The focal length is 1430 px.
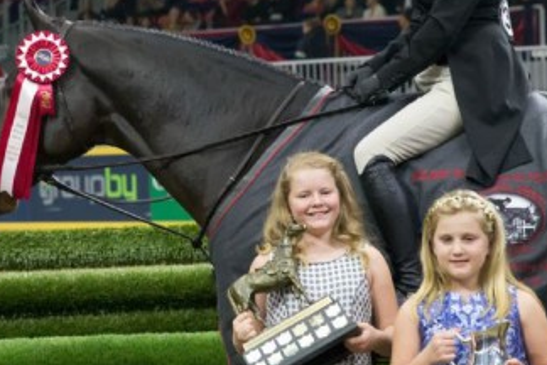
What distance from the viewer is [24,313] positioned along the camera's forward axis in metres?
6.08

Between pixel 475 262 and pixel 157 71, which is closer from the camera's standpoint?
pixel 475 262

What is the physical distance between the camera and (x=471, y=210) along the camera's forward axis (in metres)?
3.35

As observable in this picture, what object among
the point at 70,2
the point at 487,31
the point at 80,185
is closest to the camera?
the point at 487,31

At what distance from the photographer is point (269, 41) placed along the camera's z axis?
1654cm

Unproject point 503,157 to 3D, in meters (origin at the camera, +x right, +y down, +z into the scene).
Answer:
(0.64, -0.07, 4.06)

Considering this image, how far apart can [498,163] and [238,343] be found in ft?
3.21

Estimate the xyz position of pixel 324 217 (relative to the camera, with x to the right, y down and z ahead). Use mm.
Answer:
(125, 84, 3497)

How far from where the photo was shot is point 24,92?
175 inches

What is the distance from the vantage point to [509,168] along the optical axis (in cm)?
406

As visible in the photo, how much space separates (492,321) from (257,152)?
1.24 m

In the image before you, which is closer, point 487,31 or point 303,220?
point 303,220

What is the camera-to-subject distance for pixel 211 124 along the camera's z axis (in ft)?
14.6

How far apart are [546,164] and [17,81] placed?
1.65m

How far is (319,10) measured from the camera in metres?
17.7

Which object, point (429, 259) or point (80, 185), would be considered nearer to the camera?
point (429, 259)

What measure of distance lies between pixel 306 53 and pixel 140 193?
145 inches

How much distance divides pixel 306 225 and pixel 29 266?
3594 mm

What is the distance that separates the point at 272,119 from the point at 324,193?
3.19ft

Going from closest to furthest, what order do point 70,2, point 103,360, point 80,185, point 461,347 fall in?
point 461,347, point 103,360, point 80,185, point 70,2

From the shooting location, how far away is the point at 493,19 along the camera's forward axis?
13.7 feet

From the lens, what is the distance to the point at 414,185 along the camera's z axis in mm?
4089

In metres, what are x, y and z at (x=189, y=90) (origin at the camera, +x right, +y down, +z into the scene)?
(-0.26, -0.29, 4.50)
